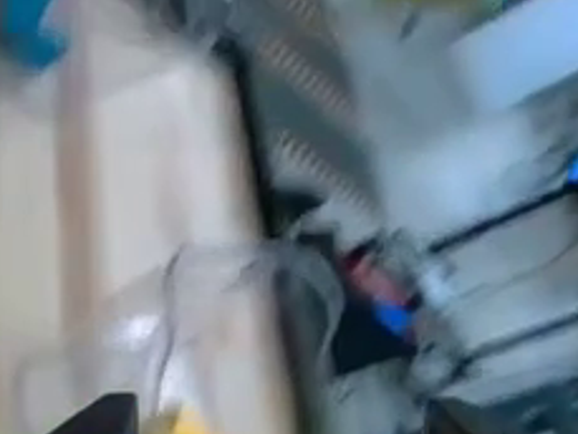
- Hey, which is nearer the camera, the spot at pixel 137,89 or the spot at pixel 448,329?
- The spot at pixel 137,89.
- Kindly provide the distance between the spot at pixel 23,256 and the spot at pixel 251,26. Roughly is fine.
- 43 cm.
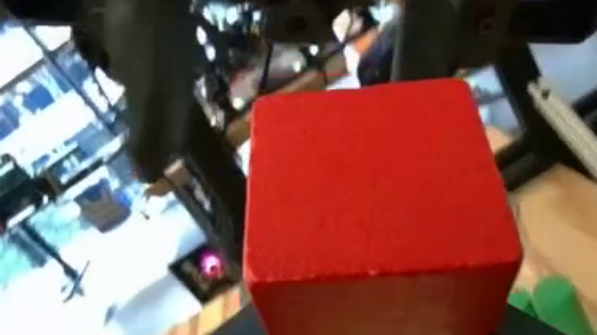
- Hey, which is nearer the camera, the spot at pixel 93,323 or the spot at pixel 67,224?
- The spot at pixel 93,323.
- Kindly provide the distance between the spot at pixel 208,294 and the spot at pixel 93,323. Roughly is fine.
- 180 cm.
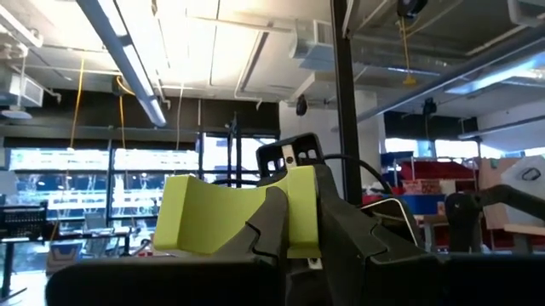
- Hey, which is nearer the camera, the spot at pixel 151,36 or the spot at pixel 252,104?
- The spot at pixel 151,36.
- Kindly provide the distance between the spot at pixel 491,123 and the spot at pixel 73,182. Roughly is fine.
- 738 cm.
